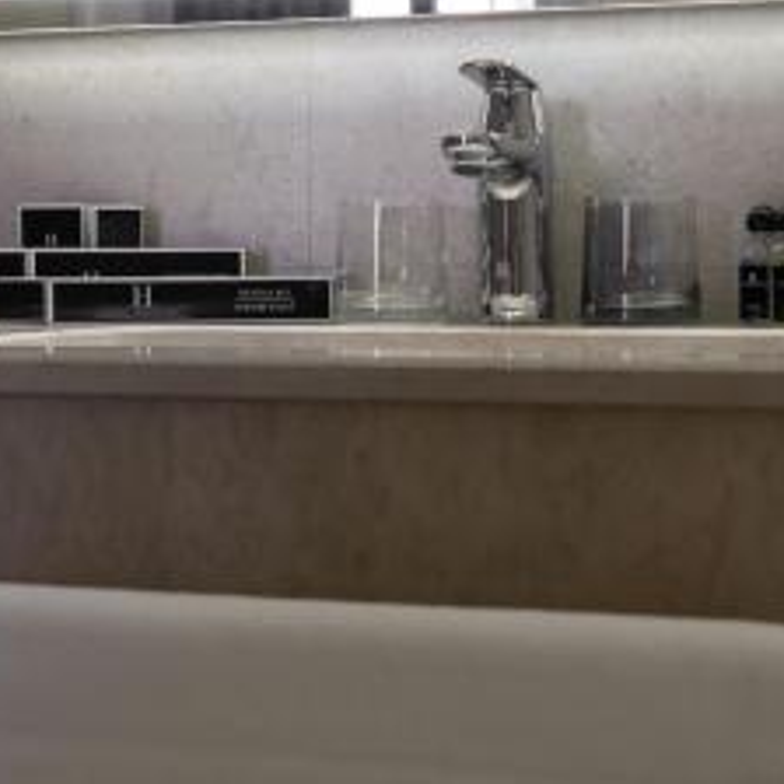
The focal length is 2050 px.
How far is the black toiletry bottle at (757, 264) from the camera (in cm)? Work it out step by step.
Endpoints: (755, 206), (754, 323)
True size ≈ 7.6 cm
Size in pixels = √((755 − 754)² + (323 − 206)²) = 117 px
Depth = focal length × true size / size in pixels = 2050 × 7.6 / 117 = 133.2 cm
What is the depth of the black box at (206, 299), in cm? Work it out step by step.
Endpoints: (45, 301), (333, 297)
True size ≈ 19.7 cm
Size in pixels = √((333 − 45)² + (301 − 297)²) = 288 px
Depth = focal length × true size / size in pixels = 2050 × 19.7 / 288 = 140.2 cm
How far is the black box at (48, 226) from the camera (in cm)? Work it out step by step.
Endpoints: (17, 228), (88, 228)
True size ≈ 5.2 cm
Size in pixels = 88 − 17 = 71 px
Depth = focal length × true size / size in pixels = 2050 × 5.2 / 71 = 150.1 cm
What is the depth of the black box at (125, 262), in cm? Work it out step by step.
Endpoints: (31, 262), (246, 262)
True size ≈ 15.1 cm
Size in pixels = 246 − 31 = 215 px
Depth = focal length × true size / size in pixels = 2050 × 15.1 / 215 = 144.0 cm
